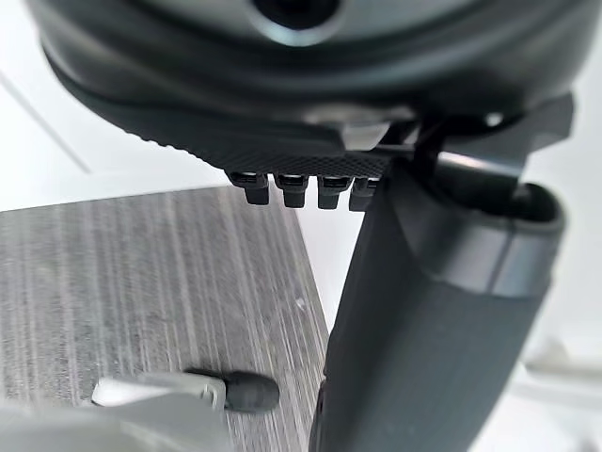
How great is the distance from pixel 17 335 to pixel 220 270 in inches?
14.36

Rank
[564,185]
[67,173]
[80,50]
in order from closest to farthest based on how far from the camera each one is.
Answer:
[80,50] < [564,185] < [67,173]

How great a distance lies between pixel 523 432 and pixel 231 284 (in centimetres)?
51.3

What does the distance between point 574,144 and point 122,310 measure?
0.664 meters

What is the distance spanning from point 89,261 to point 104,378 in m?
0.220

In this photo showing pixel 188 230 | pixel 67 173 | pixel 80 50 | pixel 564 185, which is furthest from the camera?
pixel 188 230

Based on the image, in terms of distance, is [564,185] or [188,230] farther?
[188,230]

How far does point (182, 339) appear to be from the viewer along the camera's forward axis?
1.798 ft

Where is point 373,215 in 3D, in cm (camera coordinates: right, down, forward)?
(1.2, -0.5, 5.4)

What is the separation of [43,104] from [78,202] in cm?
28.6

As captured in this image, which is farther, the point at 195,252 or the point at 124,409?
the point at 195,252

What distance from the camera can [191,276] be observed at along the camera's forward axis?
1.911ft

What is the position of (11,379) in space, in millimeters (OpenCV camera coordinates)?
(-525, 243, 473)

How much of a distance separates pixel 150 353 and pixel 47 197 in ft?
1.172

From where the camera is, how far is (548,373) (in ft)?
0.550

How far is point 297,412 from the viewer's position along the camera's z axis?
1.821ft

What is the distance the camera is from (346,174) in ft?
0.264

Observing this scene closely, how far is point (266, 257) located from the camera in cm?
62.6

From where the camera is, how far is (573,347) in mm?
154

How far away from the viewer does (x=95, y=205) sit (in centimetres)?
57.7

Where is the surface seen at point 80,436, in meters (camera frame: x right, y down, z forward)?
(-0.111, 0.094, 0.132)

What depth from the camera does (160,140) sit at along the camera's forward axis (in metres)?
0.062

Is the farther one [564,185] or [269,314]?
[269,314]
